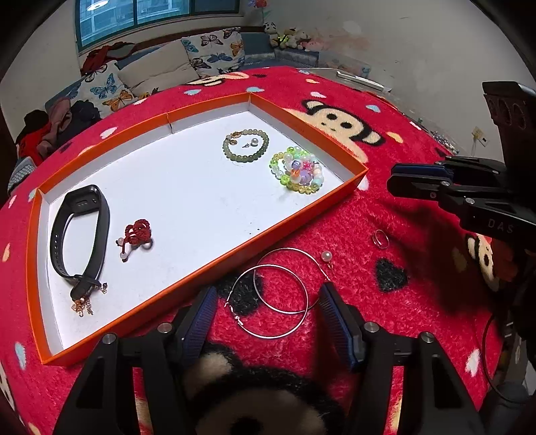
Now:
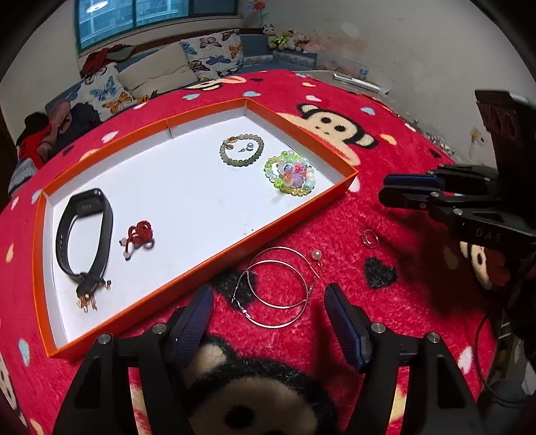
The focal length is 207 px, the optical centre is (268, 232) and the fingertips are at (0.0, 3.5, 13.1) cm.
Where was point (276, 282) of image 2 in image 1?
[284, 286]
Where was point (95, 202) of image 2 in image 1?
[91, 200]
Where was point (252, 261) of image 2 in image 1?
[259, 263]
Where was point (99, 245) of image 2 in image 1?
[94, 245]
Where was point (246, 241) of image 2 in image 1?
[251, 242]
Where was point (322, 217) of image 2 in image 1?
[331, 217]
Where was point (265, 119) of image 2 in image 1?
[270, 114]
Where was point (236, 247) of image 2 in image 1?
[240, 249]
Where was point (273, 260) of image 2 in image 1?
[281, 262]
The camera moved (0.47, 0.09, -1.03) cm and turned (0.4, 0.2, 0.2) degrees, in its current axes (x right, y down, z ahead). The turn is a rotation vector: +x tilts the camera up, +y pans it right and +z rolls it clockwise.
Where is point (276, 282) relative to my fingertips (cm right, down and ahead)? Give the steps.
In image 1: (284, 286)
Lens distortion: small
Corrected for the turn = (284, 286) rotated by (-0.4, -0.2, -0.2) degrees = (283, 287)
Shift in x = 283 − 276 = 7 px, too small to triangulate
Estimated depth ≈ 14.1 cm
Right of the camera = (x − centre x) × depth / focal length = (276 − 268) × 14.1 / 207 = 0.5 cm
Down from the camera = (y − centre y) × depth / focal length = (282 − 232) × 14.1 / 207 = 3.4 cm
From the fingertips = (right, down, depth) − fingertips = (0.5, 3.4, 14.1) − (0.0, 3.5, 13.1) = (0.5, -0.1, 1.0) cm
Between the fingers? maybe
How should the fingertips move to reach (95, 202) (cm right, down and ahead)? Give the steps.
In image 1: (91, 200)
Lens distortion: too large to triangulate
Estimated depth ≈ 13.7 cm
Right of the camera ≈ -15.8 cm
Down from the camera ≈ -2.7 cm
From the fingertips = (right, down, depth) − fingertips = (-15.8, -2.7, 13.7) − (0.0, 3.5, 13.1) = (-15.8, -6.2, 0.6) cm
Between the fingers? no
